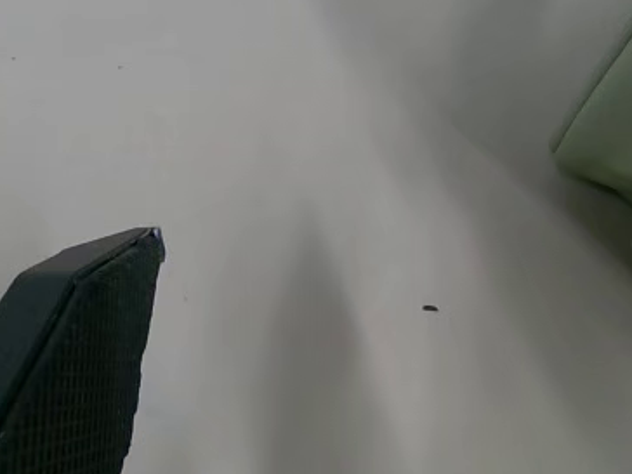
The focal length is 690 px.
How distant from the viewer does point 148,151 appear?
0.563ft

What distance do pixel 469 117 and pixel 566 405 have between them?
0.087 metres

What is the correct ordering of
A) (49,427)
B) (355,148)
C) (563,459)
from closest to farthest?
(49,427) → (563,459) → (355,148)

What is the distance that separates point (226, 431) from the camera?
0.136m

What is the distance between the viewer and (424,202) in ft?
0.581

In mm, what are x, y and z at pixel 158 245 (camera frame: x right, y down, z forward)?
(-23, 1, 104)

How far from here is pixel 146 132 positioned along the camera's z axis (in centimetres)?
17.5

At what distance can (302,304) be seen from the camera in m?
0.155

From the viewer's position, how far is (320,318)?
0.504 ft

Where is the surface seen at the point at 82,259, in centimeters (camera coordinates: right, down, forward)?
(-2.7, 0.3, 8.1)

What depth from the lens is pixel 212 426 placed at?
13.5 cm

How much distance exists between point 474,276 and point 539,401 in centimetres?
3.3

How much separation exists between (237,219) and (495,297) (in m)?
0.064

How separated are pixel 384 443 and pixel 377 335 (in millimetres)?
24

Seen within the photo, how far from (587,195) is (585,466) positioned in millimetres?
75

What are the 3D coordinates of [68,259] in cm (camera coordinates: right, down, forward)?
(-2.9, 0.3, 8.2)

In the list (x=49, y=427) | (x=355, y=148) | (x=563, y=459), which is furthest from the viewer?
(x=355, y=148)

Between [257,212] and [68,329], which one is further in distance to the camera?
[257,212]

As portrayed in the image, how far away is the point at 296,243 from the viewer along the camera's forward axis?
0.164m

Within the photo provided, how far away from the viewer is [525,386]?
0.493 ft

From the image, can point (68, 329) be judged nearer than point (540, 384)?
Yes

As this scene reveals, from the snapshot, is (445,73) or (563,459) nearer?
(563,459)

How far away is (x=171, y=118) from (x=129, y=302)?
0.101 m
